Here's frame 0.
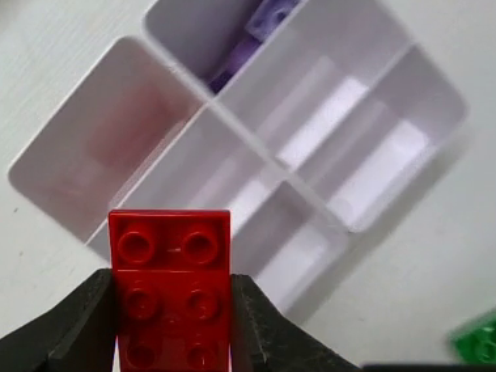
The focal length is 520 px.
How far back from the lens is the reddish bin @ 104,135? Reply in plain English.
11.3 in or so.

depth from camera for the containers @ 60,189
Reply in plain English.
Roughly 11.0 in.

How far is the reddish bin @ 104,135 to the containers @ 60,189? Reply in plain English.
1.5 in or so.

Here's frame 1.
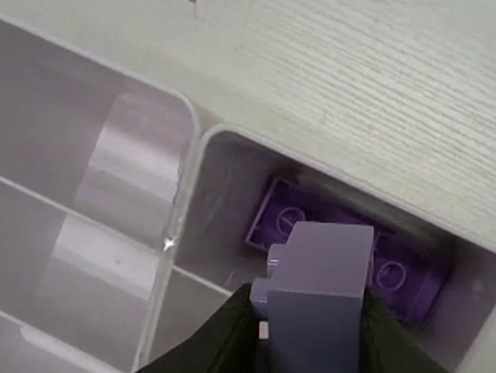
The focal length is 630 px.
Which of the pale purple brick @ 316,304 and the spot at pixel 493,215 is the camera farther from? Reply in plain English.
I'd go with the spot at pixel 493,215.

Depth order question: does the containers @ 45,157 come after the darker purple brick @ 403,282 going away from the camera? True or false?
true

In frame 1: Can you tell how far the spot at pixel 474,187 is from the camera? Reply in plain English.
The spot at pixel 474,187 sits about 11.4 in away.

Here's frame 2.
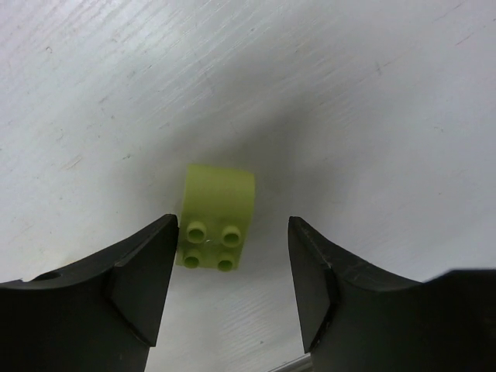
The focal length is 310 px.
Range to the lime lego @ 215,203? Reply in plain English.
About 5.1 in.

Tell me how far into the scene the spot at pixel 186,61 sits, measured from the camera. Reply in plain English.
Close to 4.7 in.

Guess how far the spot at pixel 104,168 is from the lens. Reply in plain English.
Depth: 5.5 in.

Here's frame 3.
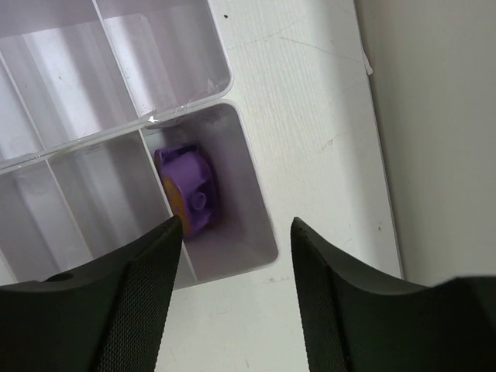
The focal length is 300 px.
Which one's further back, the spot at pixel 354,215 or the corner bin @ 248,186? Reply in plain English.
The spot at pixel 354,215 is the more distant one.

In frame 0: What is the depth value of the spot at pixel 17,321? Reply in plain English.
I'd estimate 14.1 in.

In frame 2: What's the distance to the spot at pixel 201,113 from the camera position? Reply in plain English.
The spot at pixel 201,113 sits about 5.2 in away.

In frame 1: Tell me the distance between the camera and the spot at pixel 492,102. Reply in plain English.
11.4 in.

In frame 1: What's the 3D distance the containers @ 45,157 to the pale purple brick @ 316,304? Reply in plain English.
About 7.7 in, straight-line.

